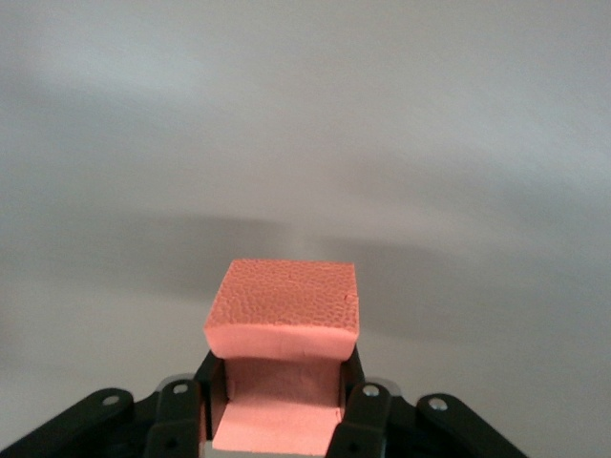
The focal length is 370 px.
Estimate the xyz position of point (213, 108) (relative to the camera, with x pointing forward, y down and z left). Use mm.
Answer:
(256, -87, 66)

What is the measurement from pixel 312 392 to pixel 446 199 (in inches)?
7.08

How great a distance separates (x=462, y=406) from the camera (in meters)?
0.11

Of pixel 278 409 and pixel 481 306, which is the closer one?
pixel 278 409

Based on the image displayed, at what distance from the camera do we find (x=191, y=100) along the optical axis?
255 mm

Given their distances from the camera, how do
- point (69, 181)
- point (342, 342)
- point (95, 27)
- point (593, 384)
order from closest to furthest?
1. point (342, 342)
2. point (95, 27)
3. point (69, 181)
4. point (593, 384)

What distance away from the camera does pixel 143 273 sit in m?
0.29

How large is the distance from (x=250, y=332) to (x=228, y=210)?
6.15 inches

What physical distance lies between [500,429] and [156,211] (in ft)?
1.11

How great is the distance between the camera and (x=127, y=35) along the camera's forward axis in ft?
0.80

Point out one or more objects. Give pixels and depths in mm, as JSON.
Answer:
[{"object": "orange block", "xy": [284, 297], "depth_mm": 152}]

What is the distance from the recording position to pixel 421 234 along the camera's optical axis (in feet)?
0.90

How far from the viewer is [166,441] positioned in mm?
85

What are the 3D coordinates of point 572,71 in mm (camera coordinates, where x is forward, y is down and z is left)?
(239, -106, -172)

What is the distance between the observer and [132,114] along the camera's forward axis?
25.9 centimetres

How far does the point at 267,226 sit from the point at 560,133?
214 mm

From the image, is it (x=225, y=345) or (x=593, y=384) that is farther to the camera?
(x=593, y=384)

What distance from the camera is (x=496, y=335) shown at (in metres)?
0.29
